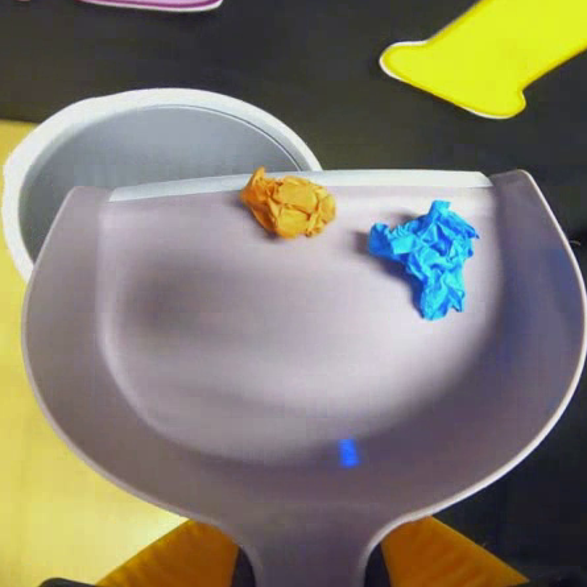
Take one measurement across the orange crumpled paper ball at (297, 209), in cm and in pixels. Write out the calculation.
Actual size ≈ 4.4 cm
Edge pixels: (238, 197), (334, 217)
Apparent size = √((334 − 238)² + (217 − 197)²) = 98 px
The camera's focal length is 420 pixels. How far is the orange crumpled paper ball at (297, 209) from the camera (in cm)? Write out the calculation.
Depth = focal length × actual size ÷ apparent size = 420 × 4.4 ÷ 98 = 18.9 cm
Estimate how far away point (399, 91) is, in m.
0.364
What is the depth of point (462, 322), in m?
0.170
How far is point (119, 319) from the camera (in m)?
0.178
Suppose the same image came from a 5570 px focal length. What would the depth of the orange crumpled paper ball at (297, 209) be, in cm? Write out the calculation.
Depth = focal length × actual size ÷ apparent size = 5570 × 4.4 ÷ 98 = 250.1 cm
